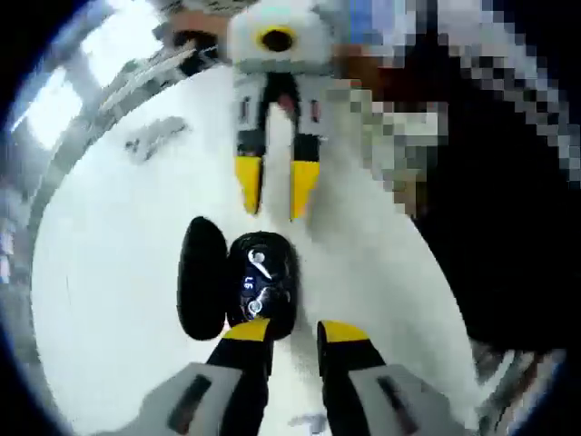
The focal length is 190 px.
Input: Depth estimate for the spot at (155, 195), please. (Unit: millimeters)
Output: About 212 mm from the camera.
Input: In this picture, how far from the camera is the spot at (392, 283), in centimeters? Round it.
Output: 16 cm from the camera.
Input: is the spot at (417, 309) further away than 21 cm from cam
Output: no
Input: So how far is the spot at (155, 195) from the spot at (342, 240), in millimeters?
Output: I'd say 247 mm.
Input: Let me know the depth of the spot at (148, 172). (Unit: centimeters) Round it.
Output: It's roughly 23 cm from the lens.
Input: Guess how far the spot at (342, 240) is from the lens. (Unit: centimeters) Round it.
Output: It's about 18 cm away.
